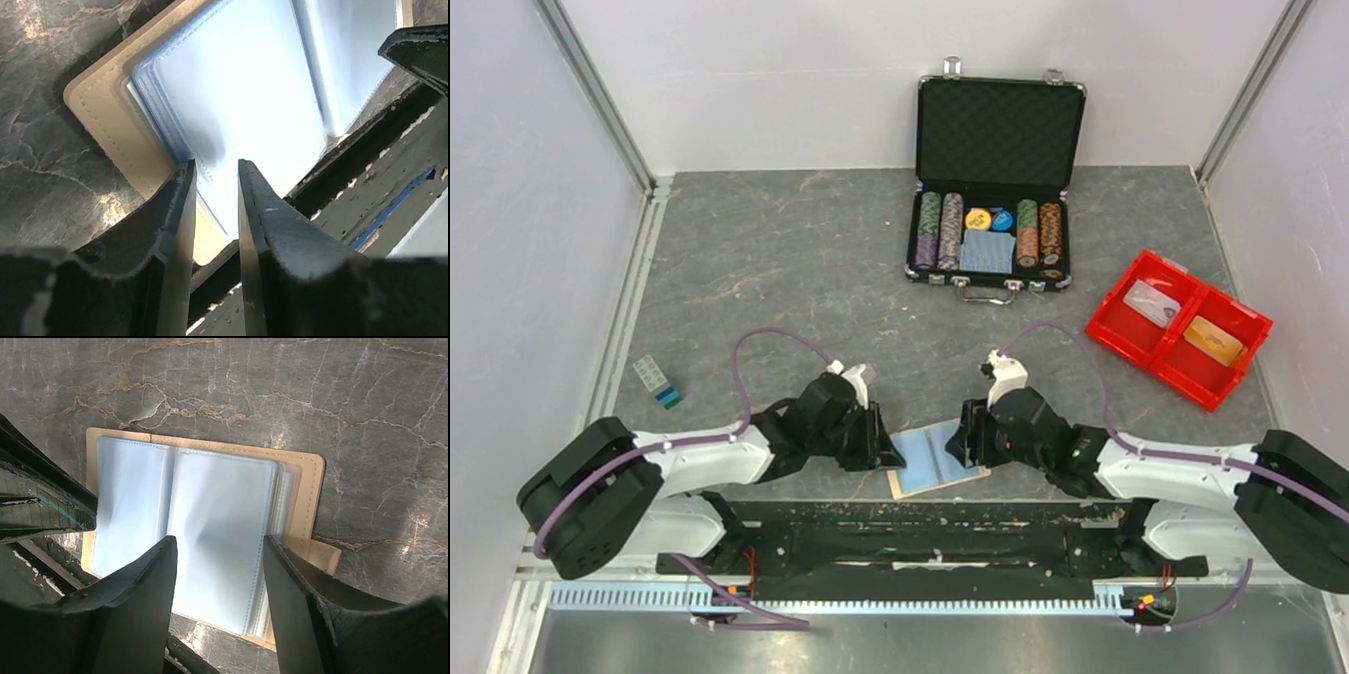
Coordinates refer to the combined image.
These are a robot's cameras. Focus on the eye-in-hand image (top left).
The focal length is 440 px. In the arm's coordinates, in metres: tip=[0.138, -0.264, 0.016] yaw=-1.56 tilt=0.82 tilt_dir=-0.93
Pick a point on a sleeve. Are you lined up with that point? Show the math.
Sleeve: pixel (241, 72)
Spot straight below the gripper: (205, 164)
Gap right in the picture ≈ 0.014 m
Gap up in the picture ≈ 0.031 m
Picture right, in the arm's axes = (cos(yaw), sin(yaw)) = (cos(-1.56), sin(-1.56)) = (0.011, -1.000)
Picture up, in the arm's axes = (-sin(yaw), cos(yaw)) = (1.000, 0.011)
Move = gap right * picture right + gap up * picture up = 0.014 * (0.011, -1.000) + 0.031 * (1.000, 0.011) = (0.031, -0.014) m
New position = tip + move = (0.138, -0.264) + (0.031, -0.014) = (0.169, -0.278) m
Length of the move = sqrt(0.031^2 + (-0.014)^2) = 0.034 m
Lined up (within 0.02 m)? 0.034 >= 0.02, so no
